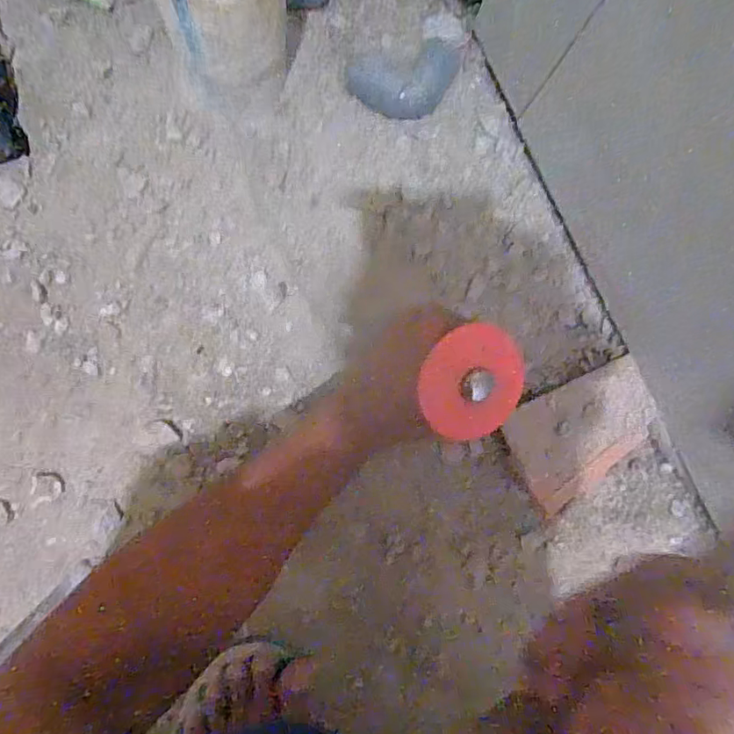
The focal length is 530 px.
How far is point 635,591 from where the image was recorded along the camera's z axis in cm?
48.0

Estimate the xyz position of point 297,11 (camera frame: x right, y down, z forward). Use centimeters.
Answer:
(-6.6, -33.6, 50.4)

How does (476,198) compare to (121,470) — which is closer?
(121,470)

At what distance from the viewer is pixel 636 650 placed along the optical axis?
475mm

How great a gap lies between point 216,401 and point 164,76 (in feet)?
0.991

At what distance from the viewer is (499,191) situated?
1.662 ft

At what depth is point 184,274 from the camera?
1.554 feet

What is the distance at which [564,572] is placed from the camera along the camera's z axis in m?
0.474

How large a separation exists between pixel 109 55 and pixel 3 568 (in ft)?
1.513

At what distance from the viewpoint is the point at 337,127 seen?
19.83 inches

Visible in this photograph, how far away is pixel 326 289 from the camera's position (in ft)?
1.623

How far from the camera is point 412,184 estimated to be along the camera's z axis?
0.497 meters

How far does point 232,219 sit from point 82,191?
0.134 m

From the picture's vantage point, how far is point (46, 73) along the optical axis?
48.3 cm

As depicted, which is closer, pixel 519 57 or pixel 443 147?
pixel 519 57

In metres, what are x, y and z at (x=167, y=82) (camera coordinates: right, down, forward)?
(-0.183, -0.261, 0.488)

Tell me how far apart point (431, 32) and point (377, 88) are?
8.3cm

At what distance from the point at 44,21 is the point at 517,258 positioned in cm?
48.9

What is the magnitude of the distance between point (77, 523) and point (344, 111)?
0.436 meters

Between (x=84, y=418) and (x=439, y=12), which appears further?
(x=439, y=12)

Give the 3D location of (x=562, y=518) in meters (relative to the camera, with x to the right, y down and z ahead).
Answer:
(0.175, 0.135, 0.477)
